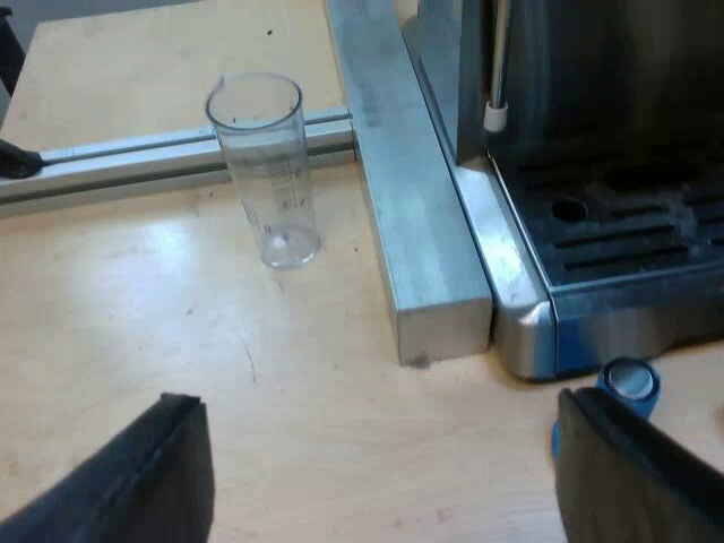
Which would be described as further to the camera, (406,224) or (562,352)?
(406,224)

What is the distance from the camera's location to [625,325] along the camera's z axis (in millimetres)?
349

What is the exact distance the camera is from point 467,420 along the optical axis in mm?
368

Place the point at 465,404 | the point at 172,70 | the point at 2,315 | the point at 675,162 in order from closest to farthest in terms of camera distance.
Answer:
the point at 465,404, the point at 675,162, the point at 2,315, the point at 172,70

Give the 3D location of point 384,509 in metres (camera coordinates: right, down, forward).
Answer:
(0.006, 0.109, 0.340)

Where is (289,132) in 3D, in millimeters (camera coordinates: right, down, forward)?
(-45, -85, 373)

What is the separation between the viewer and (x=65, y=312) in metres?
0.437

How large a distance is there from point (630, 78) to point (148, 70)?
1.338 ft

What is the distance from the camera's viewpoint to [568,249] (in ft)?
1.197

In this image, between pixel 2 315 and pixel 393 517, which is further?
pixel 2 315

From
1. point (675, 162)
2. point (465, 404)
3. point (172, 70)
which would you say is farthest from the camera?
point (172, 70)

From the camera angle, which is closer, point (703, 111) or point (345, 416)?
point (345, 416)

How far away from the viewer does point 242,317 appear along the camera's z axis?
425mm

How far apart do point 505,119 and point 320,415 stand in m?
0.197

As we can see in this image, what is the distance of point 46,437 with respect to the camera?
1.246ft

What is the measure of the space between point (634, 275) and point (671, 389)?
0.230ft

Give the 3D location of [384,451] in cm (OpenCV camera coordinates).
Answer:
(0.7, 8.5, 35.9)

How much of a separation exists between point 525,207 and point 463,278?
0.060 m

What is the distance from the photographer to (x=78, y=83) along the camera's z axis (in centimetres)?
60.0

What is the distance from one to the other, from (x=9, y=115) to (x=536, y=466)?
1.654 feet

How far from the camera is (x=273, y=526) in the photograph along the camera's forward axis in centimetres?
33.8

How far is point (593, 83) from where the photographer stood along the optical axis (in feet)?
1.293

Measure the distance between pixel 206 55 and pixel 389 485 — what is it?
434 mm
